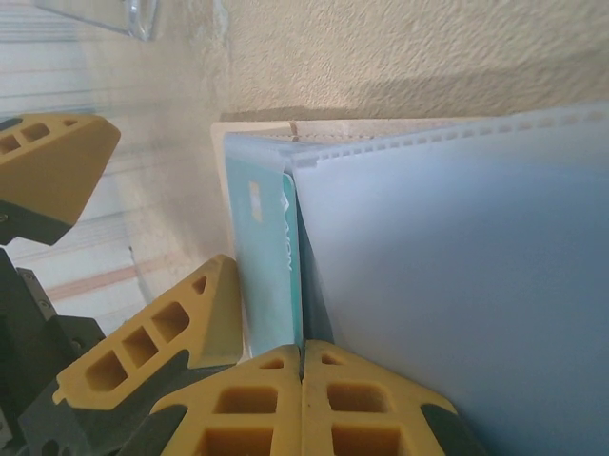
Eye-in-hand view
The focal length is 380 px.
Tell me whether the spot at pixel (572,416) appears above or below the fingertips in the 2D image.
Below.
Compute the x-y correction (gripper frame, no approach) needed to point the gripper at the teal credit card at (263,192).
11 millimeters left; 36 millimeters up.
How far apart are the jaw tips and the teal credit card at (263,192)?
Approx. 44 millimeters.
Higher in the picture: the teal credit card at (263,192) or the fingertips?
The teal credit card at (263,192).
